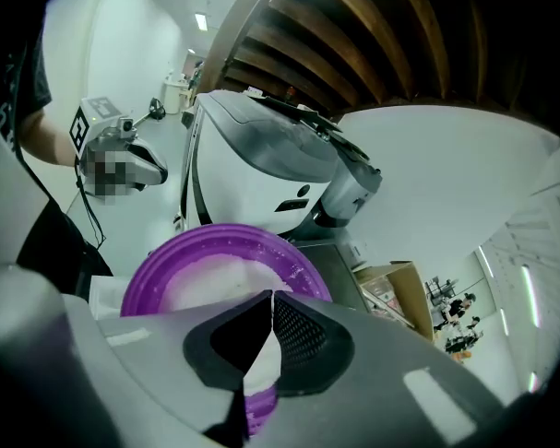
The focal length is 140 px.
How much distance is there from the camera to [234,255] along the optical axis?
0.152m

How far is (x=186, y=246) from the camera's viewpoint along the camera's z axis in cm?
10.5

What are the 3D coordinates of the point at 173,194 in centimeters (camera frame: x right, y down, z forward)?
(-112.1, -31.9, 124.5)

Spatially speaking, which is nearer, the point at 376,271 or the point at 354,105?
the point at 376,271

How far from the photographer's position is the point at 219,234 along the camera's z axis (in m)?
0.124

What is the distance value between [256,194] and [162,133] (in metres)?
3.098

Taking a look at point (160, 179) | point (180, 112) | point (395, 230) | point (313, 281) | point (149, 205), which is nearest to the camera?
point (313, 281)

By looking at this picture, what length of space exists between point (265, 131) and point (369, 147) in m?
1.241

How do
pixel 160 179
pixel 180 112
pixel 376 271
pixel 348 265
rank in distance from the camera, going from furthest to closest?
pixel 180 112 → pixel 376 271 → pixel 348 265 → pixel 160 179

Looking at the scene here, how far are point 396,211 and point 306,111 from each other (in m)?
1.038

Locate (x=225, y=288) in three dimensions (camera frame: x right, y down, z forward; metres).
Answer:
(-0.059, 0.070, 0.138)

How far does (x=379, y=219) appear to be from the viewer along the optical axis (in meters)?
1.016

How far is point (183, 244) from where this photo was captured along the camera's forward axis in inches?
3.96

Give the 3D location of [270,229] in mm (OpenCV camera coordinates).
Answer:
(-37, 24, 550)

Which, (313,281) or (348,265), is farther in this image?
(348,265)

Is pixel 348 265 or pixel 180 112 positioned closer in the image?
pixel 348 265

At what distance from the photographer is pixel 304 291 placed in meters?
0.145

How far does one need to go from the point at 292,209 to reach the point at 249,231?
383 mm

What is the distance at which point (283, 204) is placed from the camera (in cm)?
45.1

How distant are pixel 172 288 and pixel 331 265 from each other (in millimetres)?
397

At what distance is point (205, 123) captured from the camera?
326 millimetres

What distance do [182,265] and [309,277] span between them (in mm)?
128

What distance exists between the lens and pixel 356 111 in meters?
1.084
